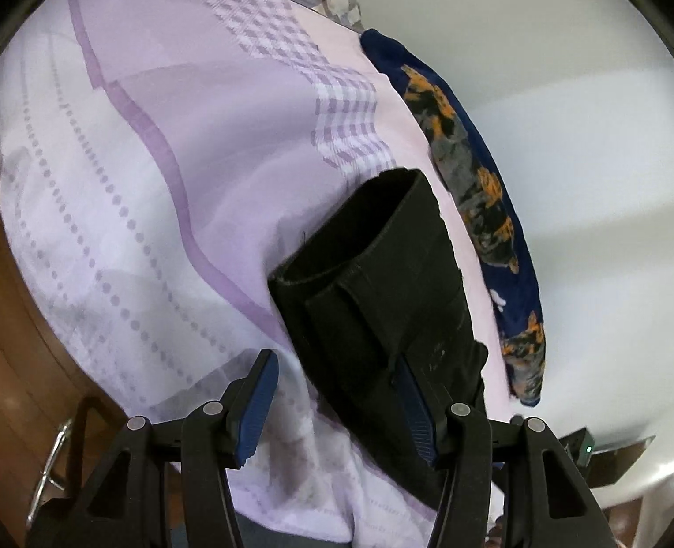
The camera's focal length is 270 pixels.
Tell me the distance between point x=242, y=399 and point x=435, y=414.
a) 0.062 m b) 0.031 m
a
If I'm looking through this camera, how far away is point x=130, y=395?
a) 0.068 m b) 0.130 m c) 0.248 m d) 0.473 m
a
Of point x=320, y=108 and point x=242, y=399, which is a longer way from the camera?
a) point x=242, y=399 b) point x=320, y=108
b
Could you estimate how far point x=452, y=417 is from the camera?
a) 0.042 m b) 0.069 m
b
